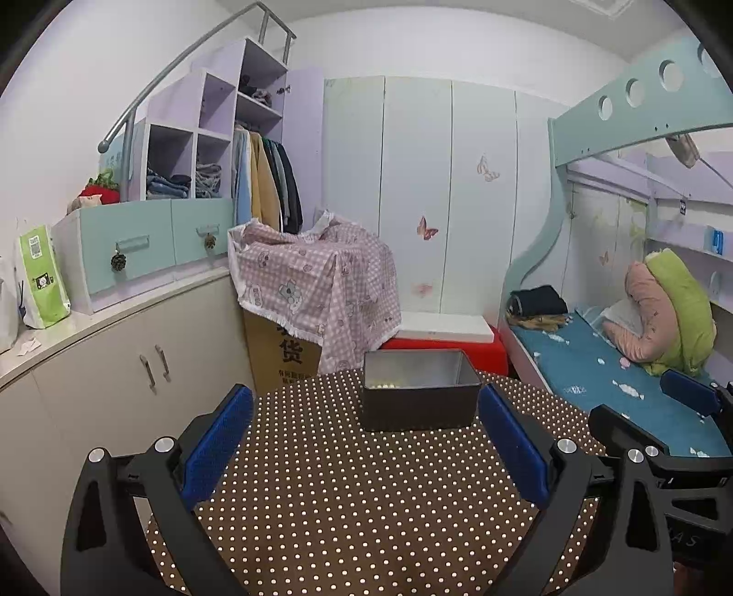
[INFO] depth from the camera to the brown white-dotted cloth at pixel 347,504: 22.6 cm.
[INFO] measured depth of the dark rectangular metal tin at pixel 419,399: 31.4 cm.
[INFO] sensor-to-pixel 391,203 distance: 156.0 cm.
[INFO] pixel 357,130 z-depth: 144.7 cm.
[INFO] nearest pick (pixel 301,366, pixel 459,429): Pixel 459,429.
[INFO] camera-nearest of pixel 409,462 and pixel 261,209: Pixel 409,462.
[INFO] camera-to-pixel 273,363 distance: 115.0 cm.
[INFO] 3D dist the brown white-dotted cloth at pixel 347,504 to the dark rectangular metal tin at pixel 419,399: 14.5 cm.
